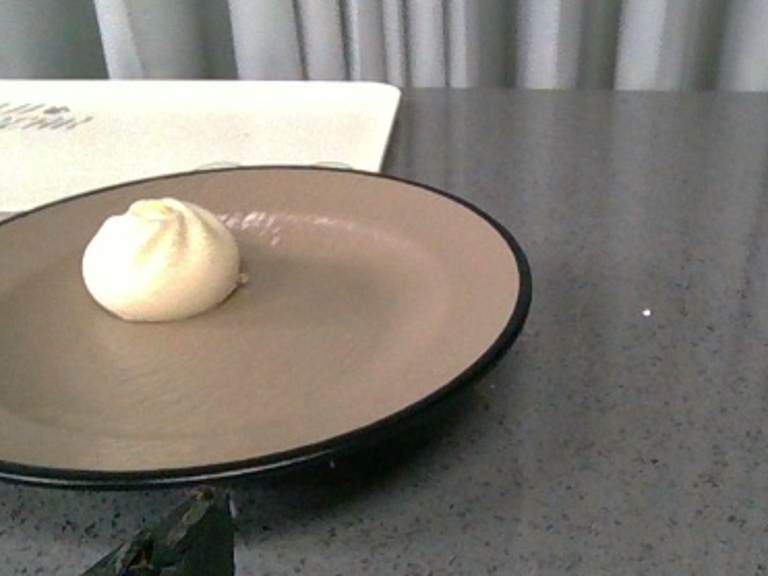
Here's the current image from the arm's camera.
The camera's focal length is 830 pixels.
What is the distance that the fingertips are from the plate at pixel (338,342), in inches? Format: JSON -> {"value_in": 8.6}
